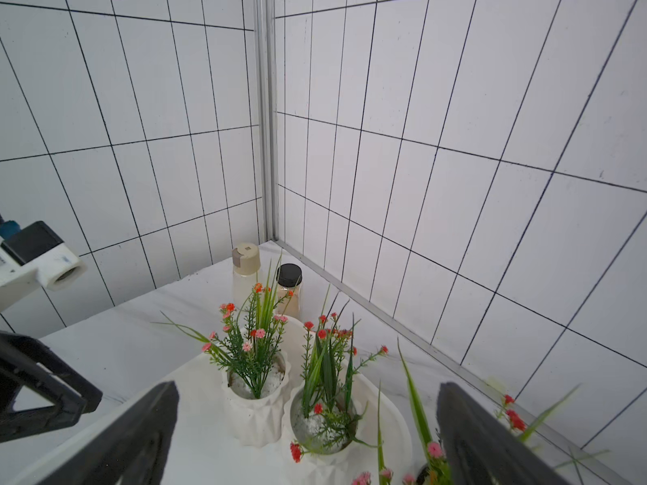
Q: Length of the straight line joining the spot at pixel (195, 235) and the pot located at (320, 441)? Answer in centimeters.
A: Around 48.5 cm
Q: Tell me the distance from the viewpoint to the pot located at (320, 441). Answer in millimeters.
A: Around 271 mm
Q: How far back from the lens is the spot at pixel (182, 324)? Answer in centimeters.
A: Around 48.0 cm
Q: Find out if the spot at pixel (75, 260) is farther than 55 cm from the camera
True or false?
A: False
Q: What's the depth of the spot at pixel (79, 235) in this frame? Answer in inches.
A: Around 17.7 in
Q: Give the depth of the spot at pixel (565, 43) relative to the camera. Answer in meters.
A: Around 0.274 m
